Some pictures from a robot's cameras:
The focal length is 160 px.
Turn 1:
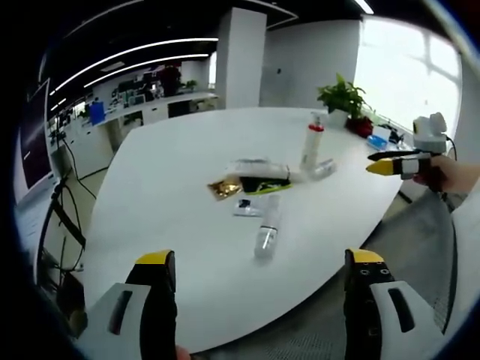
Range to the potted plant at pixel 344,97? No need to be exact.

821 mm

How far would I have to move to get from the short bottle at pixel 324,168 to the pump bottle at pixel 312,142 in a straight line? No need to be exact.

79 mm

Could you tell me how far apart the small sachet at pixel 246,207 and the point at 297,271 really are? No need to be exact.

158 mm

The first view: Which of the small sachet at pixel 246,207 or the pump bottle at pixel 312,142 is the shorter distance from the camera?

the small sachet

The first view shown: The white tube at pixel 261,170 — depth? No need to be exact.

374 mm

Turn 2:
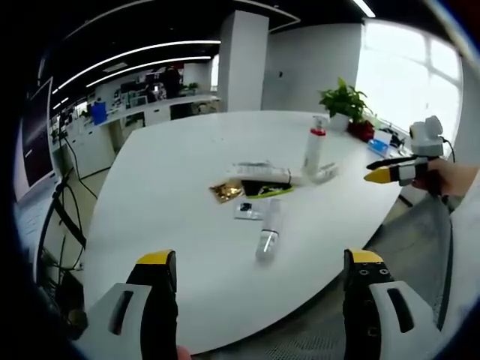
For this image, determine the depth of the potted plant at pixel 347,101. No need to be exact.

829 mm

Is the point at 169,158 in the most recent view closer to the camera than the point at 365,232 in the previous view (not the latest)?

nope

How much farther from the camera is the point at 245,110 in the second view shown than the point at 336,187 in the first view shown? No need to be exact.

2450 mm

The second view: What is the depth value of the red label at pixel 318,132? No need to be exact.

380 mm

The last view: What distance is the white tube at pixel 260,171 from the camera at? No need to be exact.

382 mm

